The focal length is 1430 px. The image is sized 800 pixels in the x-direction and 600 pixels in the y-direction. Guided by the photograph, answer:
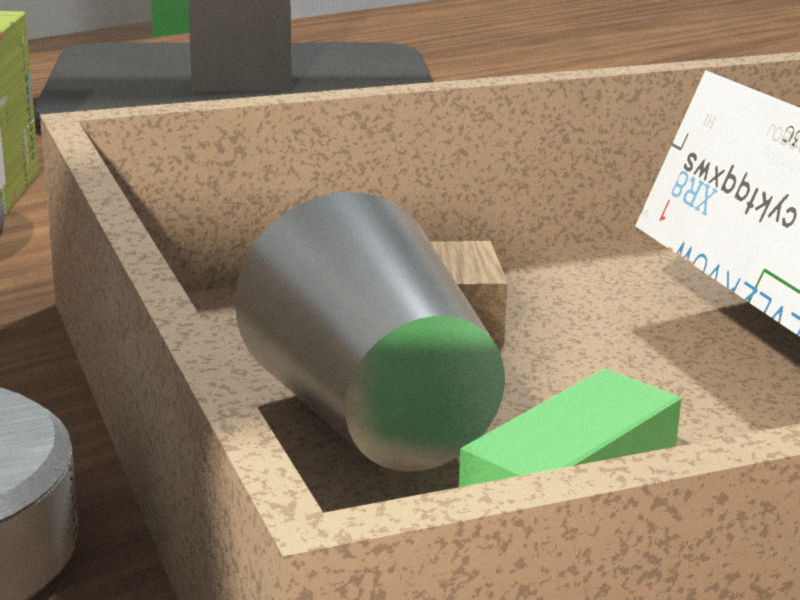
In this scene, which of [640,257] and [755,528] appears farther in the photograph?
[640,257]

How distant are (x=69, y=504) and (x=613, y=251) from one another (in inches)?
11.56

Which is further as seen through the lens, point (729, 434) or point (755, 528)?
point (729, 434)

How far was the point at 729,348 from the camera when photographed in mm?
518

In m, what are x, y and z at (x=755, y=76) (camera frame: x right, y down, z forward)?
(0.152, -0.096, 0.613)

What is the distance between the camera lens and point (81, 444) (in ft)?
1.479

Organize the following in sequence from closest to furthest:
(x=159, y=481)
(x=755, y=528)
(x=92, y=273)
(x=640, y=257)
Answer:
1. (x=755, y=528)
2. (x=159, y=481)
3. (x=92, y=273)
4. (x=640, y=257)

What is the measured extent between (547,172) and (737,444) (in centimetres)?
30.0

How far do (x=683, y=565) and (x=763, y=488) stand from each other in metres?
0.023

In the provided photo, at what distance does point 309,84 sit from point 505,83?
0.258 meters

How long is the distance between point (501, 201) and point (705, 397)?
14.4 centimetres

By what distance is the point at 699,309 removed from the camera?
21.65 inches

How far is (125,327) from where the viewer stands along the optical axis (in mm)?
400

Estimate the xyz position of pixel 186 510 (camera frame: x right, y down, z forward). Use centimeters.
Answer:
(-5.2, 5.1, 34.9)

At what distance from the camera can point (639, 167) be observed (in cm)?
60.9

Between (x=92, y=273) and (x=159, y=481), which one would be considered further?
(x=92, y=273)

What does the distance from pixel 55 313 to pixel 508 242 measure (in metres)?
0.187

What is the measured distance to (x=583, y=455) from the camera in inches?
14.47

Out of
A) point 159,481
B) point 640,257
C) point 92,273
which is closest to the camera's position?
point 159,481

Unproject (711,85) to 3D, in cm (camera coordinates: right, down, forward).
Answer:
(11.1, -7.6, 51.0)

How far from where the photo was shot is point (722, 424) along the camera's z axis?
465 millimetres

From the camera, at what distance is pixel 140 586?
38.2cm

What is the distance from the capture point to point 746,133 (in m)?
0.488
